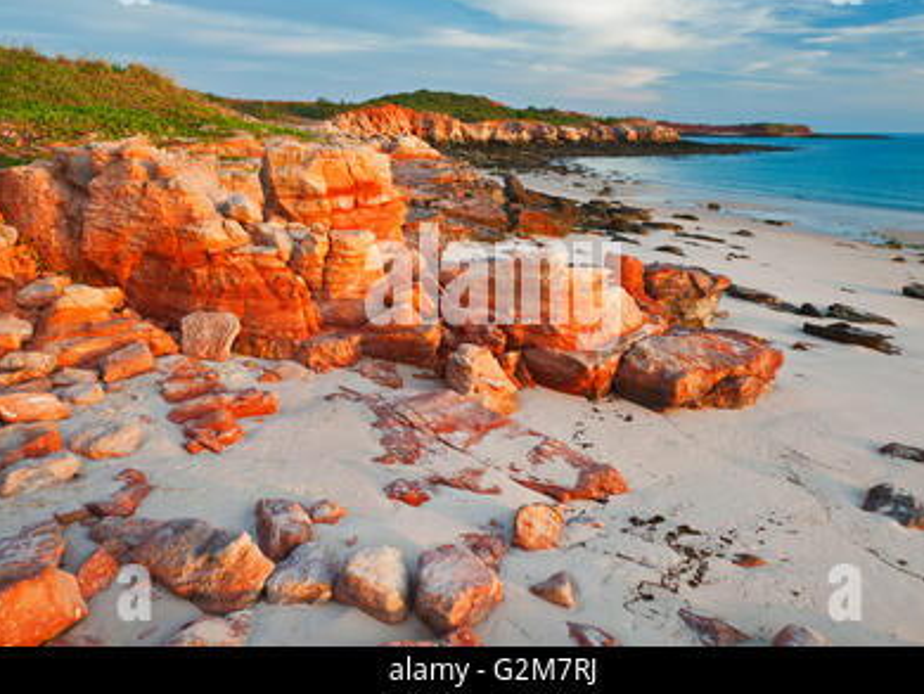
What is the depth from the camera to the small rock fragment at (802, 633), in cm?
339.5
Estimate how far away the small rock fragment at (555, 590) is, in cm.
374.2
